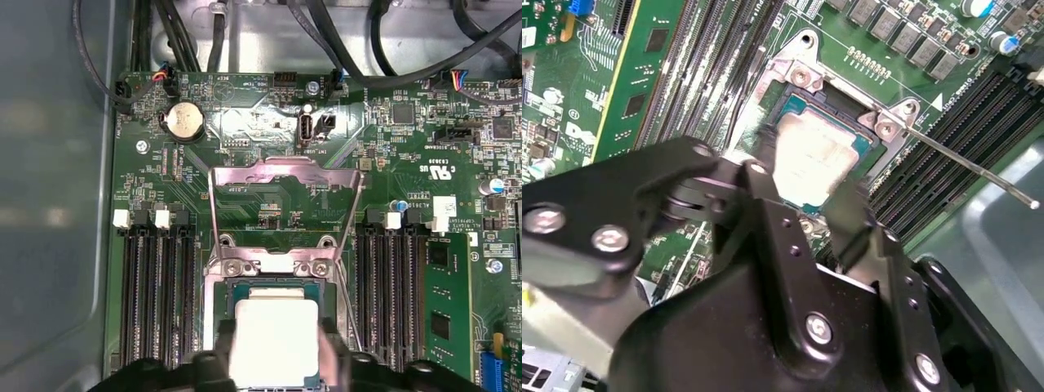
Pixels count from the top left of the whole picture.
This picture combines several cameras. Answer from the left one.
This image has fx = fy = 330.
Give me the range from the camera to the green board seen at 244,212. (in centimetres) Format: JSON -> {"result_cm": 17.7}
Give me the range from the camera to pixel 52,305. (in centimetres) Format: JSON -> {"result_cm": 13.1}
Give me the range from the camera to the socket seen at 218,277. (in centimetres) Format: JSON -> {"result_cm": 17.1}
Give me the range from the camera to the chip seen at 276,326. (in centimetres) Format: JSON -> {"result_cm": 16.4}
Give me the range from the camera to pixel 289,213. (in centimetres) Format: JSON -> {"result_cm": 17.8}
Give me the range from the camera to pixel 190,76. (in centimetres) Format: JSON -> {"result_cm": 18.4}
